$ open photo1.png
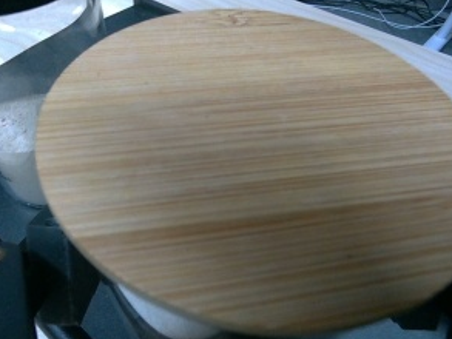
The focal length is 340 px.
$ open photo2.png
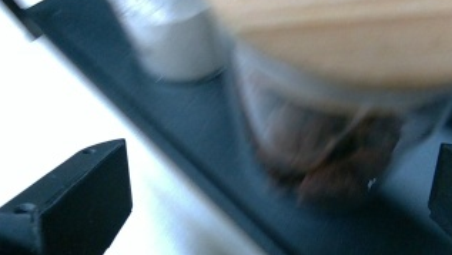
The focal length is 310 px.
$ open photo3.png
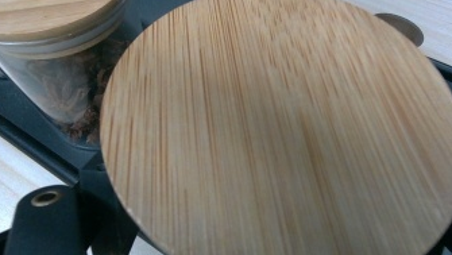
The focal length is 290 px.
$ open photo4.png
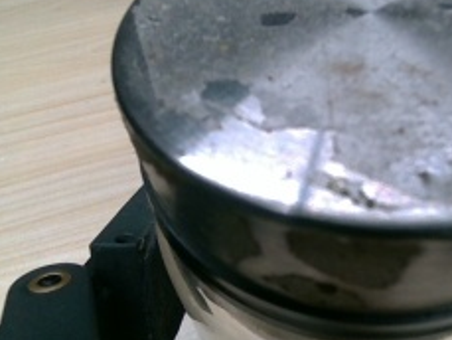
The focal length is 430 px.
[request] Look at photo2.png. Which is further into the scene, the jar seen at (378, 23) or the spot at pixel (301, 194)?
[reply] The spot at pixel (301, 194).
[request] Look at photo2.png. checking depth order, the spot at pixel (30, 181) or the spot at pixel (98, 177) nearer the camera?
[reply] The spot at pixel (98, 177).
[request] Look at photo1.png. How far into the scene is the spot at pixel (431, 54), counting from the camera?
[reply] ~29.2 cm.
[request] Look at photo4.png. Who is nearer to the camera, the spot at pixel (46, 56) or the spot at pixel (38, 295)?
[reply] The spot at pixel (38, 295).
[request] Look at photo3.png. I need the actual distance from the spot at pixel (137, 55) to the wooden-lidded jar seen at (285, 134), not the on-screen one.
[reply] ~4.5 cm.
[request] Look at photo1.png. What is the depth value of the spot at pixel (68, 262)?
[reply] ~7.5 cm.
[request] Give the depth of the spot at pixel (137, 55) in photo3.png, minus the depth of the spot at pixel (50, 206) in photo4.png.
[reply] -13.4 cm.
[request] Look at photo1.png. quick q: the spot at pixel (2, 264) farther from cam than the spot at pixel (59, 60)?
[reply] No.
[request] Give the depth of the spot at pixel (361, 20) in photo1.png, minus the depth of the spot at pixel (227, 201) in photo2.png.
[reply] 153.7 cm.
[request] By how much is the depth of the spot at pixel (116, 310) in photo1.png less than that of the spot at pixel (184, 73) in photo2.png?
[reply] 3.1 cm.
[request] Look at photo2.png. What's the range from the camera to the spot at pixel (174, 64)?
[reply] ~14.5 cm.
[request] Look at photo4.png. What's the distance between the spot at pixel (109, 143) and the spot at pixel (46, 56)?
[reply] ~10.5 cm.
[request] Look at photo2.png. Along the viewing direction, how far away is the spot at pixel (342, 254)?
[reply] ~10.8 cm.
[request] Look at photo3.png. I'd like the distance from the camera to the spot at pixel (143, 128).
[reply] ~6.8 cm.
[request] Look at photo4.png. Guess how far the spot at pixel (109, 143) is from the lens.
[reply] ~23.8 cm.
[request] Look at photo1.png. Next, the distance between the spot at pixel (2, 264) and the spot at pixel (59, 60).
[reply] ~6.1 cm.
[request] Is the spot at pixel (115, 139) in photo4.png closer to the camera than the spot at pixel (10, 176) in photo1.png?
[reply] No.
